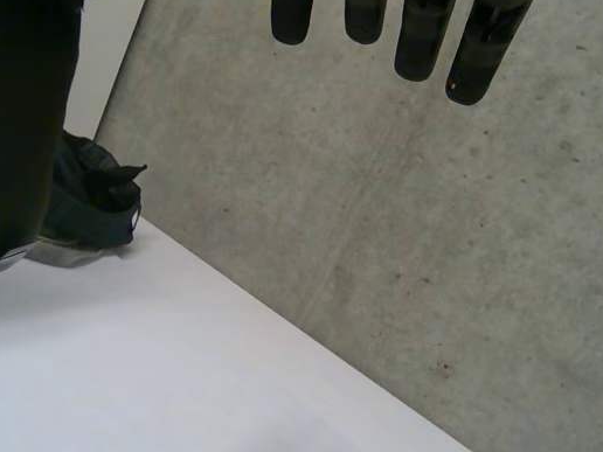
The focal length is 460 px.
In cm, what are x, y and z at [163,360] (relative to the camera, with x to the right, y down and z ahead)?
(-14.8, 14.3, 48.8)

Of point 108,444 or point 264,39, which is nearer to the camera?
point 108,444

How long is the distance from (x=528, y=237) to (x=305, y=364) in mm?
333

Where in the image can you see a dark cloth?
(91,204)

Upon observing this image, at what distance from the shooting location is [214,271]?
0.797m

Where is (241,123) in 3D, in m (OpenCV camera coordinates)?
(-0.105, -0.178, 0.786)

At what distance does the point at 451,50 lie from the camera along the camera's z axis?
636 mm

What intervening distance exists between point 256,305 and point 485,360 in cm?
34.0

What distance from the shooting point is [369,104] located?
688 millimetres

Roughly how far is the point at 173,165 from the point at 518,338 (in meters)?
0.625

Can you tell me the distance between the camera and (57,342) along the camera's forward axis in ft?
1.426

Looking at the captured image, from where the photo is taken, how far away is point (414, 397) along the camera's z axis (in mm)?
664

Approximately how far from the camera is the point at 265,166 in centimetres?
76.5

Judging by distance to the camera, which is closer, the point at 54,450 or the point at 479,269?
the point at 54,450

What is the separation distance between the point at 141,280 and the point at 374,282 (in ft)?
1.094

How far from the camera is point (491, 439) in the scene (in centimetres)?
62.3

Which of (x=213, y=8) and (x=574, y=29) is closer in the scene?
(x=574, y=29)

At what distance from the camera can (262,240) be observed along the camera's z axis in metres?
0.768
